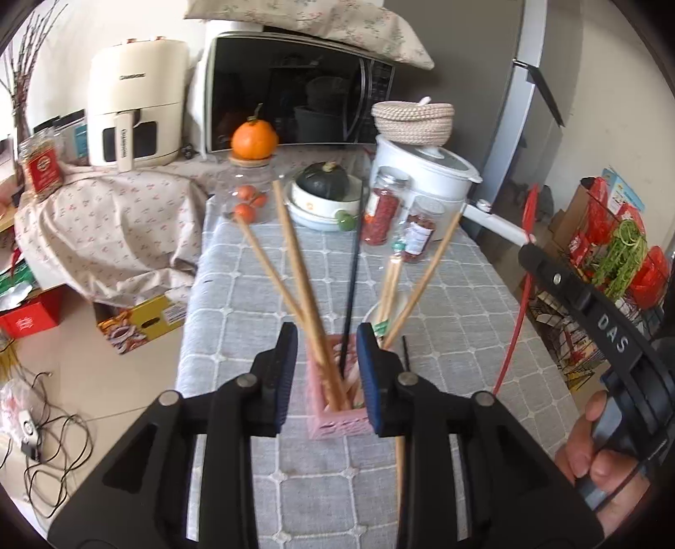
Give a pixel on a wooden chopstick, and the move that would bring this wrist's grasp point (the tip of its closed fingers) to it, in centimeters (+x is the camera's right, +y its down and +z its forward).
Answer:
(306,292), offset (-1.4, -1.6, 5.1)

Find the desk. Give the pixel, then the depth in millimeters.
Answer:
(253, 296), 356 millimeters

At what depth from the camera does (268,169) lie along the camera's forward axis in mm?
454

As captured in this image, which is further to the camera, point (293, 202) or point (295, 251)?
point (293, 202)

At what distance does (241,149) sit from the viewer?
39.2cm

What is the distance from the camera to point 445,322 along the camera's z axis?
37.9cm

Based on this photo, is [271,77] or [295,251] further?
[271,77]

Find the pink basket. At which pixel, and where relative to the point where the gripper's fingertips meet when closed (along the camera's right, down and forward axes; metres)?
[335, 416], offset (0.007, 0.073, 0.034)

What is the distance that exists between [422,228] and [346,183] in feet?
0.566

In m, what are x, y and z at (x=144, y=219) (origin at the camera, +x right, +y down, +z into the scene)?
(-0.374, -0.094, 0.433)

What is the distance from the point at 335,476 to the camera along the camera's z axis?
0.196m

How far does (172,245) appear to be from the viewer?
0.521 m

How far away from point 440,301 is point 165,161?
2.017 ft

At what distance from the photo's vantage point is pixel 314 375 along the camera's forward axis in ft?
0.615

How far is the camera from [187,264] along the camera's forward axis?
0.560 m

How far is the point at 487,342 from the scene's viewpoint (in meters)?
0.355

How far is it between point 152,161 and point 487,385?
72.5 centimetres

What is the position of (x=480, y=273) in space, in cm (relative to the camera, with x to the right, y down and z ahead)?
(33.5, 1.7, 49.1)

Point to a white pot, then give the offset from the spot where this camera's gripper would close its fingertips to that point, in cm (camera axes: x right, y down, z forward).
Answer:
(422, 169), offset (17.4, -20.8, 29.3)

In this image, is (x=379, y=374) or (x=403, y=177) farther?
(x=403, y=177)

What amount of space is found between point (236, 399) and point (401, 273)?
417 millimetres
